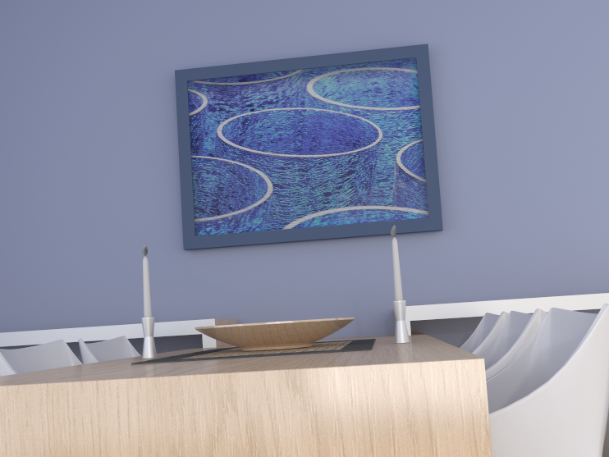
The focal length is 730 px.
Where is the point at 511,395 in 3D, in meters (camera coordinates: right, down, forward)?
(0.49, 0.39, 1.69)

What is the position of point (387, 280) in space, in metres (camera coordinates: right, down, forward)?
(0.40, 0.25, 3.49)

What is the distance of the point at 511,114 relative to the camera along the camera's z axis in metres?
3.52

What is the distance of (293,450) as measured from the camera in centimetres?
115

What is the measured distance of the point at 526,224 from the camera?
3447 mm

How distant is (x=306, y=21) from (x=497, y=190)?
127cm

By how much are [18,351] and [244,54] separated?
2.02 metres

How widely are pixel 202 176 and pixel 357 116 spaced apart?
0.81 meters

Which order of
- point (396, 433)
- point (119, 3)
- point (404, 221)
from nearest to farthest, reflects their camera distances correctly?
1. point (396, 433)
2. point (404, 221)
3. point (119, 3)

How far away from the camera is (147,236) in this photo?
3.66 meters

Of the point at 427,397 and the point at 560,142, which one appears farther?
the point at 560,142

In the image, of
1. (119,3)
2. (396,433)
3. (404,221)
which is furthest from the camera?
(119,3)

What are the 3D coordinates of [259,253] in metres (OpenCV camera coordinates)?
(-0.22, 0.13, 3.58)

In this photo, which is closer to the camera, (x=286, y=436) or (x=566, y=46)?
(x=286, y=436)

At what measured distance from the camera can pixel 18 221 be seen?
3.75 meters

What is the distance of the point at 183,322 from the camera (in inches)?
122

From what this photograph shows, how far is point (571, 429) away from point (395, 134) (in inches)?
93.9

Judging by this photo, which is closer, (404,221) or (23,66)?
(404,221)

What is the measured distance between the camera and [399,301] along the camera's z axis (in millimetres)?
2103

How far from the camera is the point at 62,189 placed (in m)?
3.74

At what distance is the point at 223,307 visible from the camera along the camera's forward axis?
11.7ft

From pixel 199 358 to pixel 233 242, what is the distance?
172 centimetres

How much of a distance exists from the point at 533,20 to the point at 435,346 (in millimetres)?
2398
